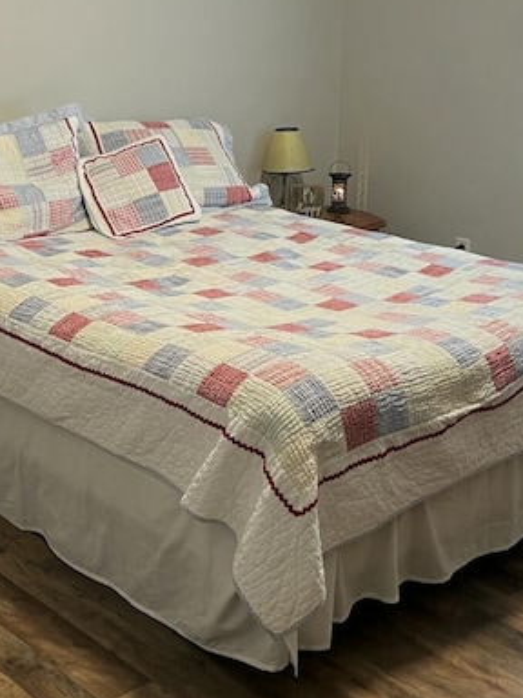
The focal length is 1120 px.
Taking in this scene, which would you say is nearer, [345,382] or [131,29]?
[345,382]

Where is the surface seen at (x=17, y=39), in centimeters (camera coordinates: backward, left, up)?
(-402, 90, 113)

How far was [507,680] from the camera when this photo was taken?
2.59 m

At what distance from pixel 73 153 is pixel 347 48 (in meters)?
1.74

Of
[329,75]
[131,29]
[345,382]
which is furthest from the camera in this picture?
[329,75]

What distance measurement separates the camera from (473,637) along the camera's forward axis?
275 centimetres

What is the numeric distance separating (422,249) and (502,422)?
39.8 inches

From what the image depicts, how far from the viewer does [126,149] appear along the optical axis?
4.04 metres

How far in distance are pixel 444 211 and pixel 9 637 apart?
113 inches

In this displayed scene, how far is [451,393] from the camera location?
2.70 metres

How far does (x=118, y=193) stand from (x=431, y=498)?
1.72 meters

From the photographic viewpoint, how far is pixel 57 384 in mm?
2874

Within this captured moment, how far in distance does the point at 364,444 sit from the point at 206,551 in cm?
42

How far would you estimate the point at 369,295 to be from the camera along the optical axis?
3250 mm

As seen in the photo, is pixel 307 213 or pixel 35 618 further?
pixel 307 213

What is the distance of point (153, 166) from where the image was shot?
4.04m

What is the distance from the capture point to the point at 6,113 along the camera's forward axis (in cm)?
408

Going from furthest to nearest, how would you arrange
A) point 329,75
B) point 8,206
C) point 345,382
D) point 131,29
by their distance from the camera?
point 329,75
point 131,29
point 8,206
point 345,382

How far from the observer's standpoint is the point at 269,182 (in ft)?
16.4

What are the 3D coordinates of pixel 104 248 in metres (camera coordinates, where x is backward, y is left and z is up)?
(-3.68, 0.52, 0.33)

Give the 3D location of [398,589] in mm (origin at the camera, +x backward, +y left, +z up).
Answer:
(-2778, -329, -568)

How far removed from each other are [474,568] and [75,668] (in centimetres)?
108
